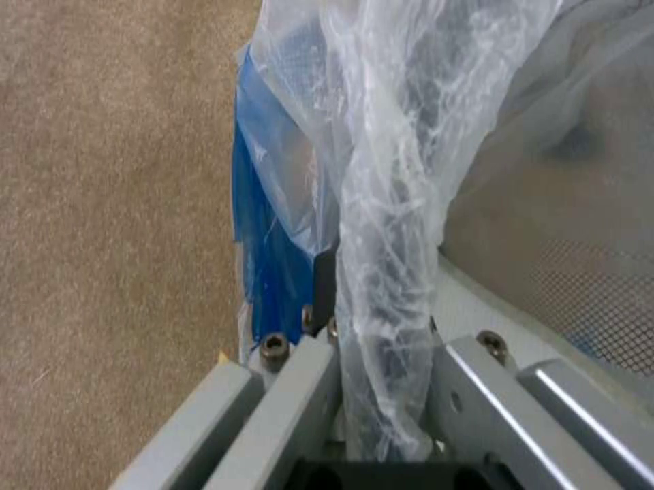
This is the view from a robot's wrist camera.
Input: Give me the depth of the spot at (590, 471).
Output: 0.060 m
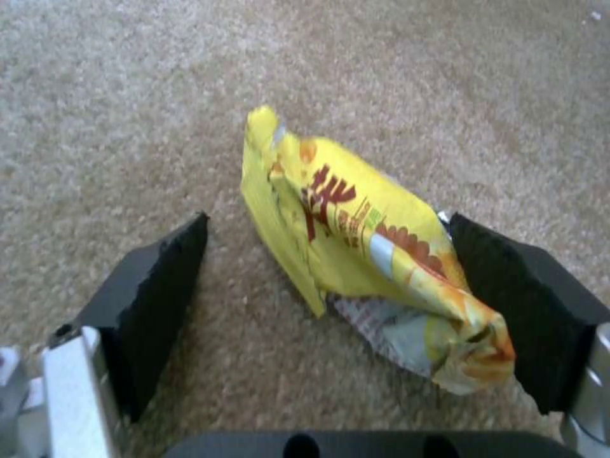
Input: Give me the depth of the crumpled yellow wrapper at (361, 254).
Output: 0.098 m
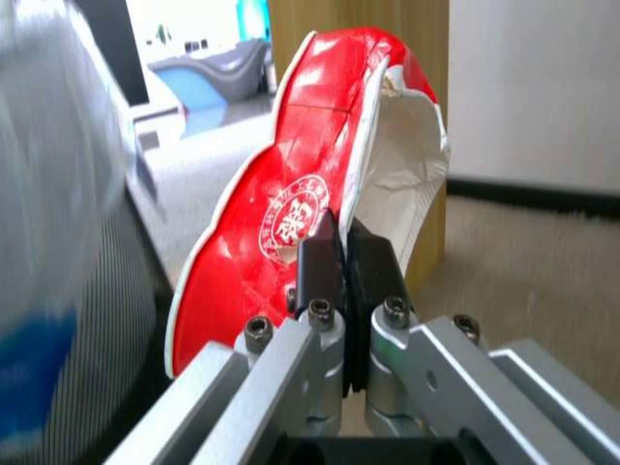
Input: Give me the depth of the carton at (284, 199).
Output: 0.162 m
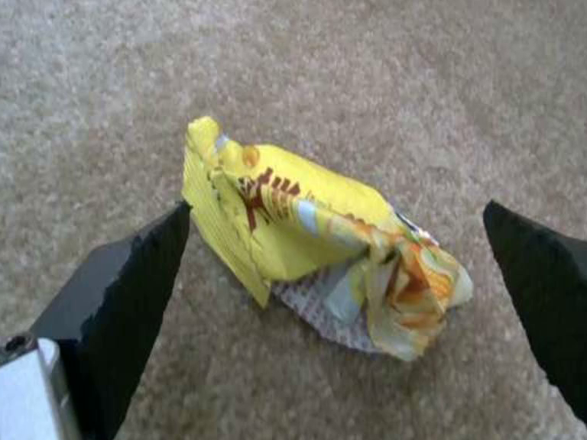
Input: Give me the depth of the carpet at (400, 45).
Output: 0.243 m
